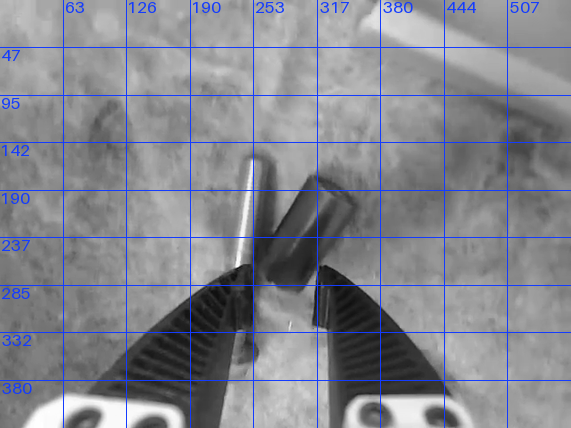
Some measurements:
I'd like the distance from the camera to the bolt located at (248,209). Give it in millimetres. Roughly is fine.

Relative to the camera, the bolt located at (248,209) sits at a depth of 133 millimeters.

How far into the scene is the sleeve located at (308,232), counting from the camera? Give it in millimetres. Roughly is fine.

Measured from the camera, the sleeve located at (308,232) is 126 millimeters away.

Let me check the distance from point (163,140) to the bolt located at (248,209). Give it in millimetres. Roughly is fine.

Measured point to point, point (163,140) and the bolt located at (248,209) are 37 millimeters apart.

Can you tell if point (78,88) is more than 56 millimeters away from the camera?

Yes.

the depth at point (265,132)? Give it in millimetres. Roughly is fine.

Seen from the camera, point (265,132) lies at a depth of 133 millimeters.

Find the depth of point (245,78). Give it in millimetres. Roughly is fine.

The camera sees point (245,78) at a depth of 130 millimeters.

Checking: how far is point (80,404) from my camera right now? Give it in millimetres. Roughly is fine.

The depth of point (80,404) is 73 millimeters.

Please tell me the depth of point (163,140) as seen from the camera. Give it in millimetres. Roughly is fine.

The camera is separated from point (163,140) by 136 millimeters.

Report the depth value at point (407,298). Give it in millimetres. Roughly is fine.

Point (407,298) has a depth from the camera of 142 millimeters.

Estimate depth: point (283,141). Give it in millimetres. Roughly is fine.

The distance from the camera to point (283,141) is 134 millimeters.

